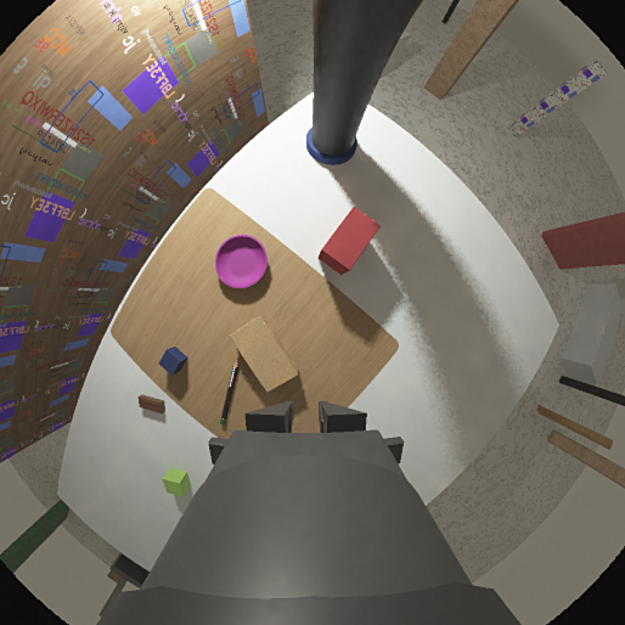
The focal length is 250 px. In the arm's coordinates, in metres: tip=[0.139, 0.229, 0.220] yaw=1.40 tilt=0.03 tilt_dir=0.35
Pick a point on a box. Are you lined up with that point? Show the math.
Box: at (264, 353)
Spot straight below the gripper: (303, 342)
Gap right in the picture ≈ -0.056 m
Gap up in the picture ≈ -0.009 m
Picture right, in the arm's axes = (cos(yaw), sin(yaw)) = (cos(1.40), sin(1.40)) = (0.170, 0.985)
Picture up, in the arm's axes = (-sin(yaw), cos(yaw)) = (-0.985, 0.170)
Move = gap right × picture right + gap up × picture up = -0.056 × (0.170, 0.985) + (-0.009) × (-0.985, 0.170) = (-0.001, -0.057) m
Goal = tip + move = (0.139, 0.229) + (-0.001, -0.057) = (0.138, 0.172) m
Distance to move = √((-0.001)² + (-0.057)²) = 0.057 m
Lined up (within 0.02 m)? 0.057 ≥ 0.02, so no
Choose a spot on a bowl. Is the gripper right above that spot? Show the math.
Bowl: at (241, 260)
Spot straight below the gripper: (303, 342)
Gap right in the picture ≈ -0.097 m
Gap up in the picture ≈ 0.129 m
Picture right, in the arm's axes = (cos(yaw), sin(yaw)) = (cos(1.40), sin(1.40)) = (0.170, 0.985)
Picture up, in the arm's axes = (-sin(yaw), cos(yaw)) = (-0.985, 0.170)
Move = gap right × picture right + gap up × picture up = -0.097 × (0.170, 0.985) + 0.129 × (-0.985, 0.170) = (-0.144, -0.074) m
Goal = tip + move = (0.139, 0.229) + (-0.144, -0.074) = (-0.005, 0.155) m
Distance to move = √((-0.144)² + (-0.074)²) = 0.162 m
Lined up (within 0.02 m)? 0.162 ≥ 0.02, so no
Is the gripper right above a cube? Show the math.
Cube: at (176, 482)
Spot straight below the gripper: (303, 342)
Gap right in the picture ≈ -0.252 m
Gap up in the picture ≈ -0.285 m
Picture right, in the arm's axes = (cos(yaw), sin(yaw)) = (cos(1.40), sin(1.40)) = (0.170, 0.985)
Picture up, in the arm's axes = (-sin(yaw), cos(yaw)) = (-0.985, 0.170)
Move = gap right × picture right + gap up × picture up = -0.252 × (0.170, 0.985) + (-0.285) × (-0.985, 0.170) = (0.238, -0.297) m
Goal = tip + move = (0.139, 0.229) + (0.238, -0.297) = (0.377, -0.068) m
Distance to move = √(0.238² + (-0.297)²) = 0.381 m
Lined up (within 0.02 m)? 0.381 ≥ 0.02, so no
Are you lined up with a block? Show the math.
Block: at (173, 360)
Spot straight below the gripper: (303, 342)
Gap right in the picture ≈ -0.210 m
Gap up in the picture ≈ -0.028 m
Picture right, in the arm's axes = (cos(yaw), sin(yaw)) = (cos(1.40), sin(1.40)) = (0.170, 0.985)
Picture up, in the arm's axes = (-sin(yaw), cos(yaw)) = (-0.985, 0.170)
Move = gap right × picture right + gap up × picture up = -0.210 × (0.170, 0.985) + (-0.028) × (-0.985, 0.170) = (-0.008, -0.212) m
Goal = tip + move = (0.139, 0.229) + (-0.008, -0.212) = (0.131, 0.017) m
Distance to move = √((-0.008)² + (-0.212)²) = 0.212 m
Lined up (within 0.02 m)? 0.212 ≥ 0.02, so no
